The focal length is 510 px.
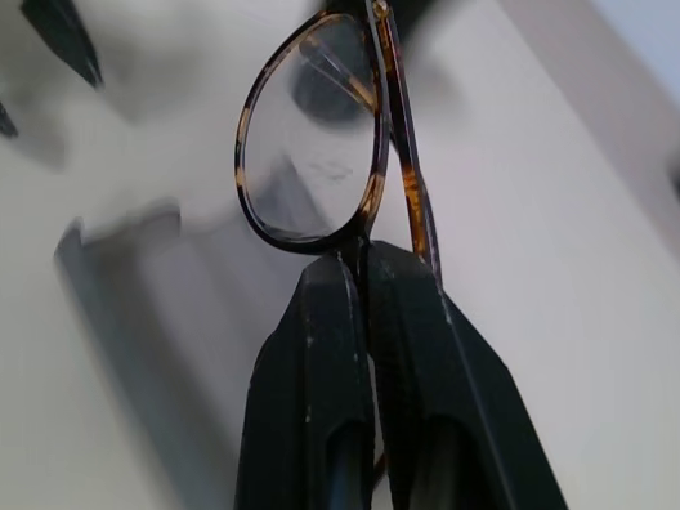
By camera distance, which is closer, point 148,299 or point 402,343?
point 402,343

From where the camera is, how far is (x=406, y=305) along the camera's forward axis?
2.83 inches

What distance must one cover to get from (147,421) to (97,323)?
4.5 centimetres

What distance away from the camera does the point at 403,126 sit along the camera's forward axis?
0.352 feet

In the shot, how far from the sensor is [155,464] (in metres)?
0.187

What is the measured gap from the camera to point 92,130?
247 millimetres

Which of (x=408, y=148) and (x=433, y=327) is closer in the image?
(x=433, y=327)

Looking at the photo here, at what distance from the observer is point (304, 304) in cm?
7.5

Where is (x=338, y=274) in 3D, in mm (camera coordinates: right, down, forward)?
(0, 3, 82)

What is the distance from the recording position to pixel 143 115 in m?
0.266

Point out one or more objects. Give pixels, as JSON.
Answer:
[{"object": "thin dark-rimmed glasses", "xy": [312, 147]}]

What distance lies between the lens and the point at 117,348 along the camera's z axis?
20.3 cm

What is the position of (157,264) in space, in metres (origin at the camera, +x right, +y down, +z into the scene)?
(-0.083, 0.004, 0.229)

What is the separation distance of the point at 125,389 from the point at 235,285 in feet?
0.225

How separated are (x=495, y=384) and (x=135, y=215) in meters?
0.210

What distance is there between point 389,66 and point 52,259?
171 millimetres

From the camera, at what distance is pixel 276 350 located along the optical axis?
0.071 m

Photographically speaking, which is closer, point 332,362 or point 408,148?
point 332,362
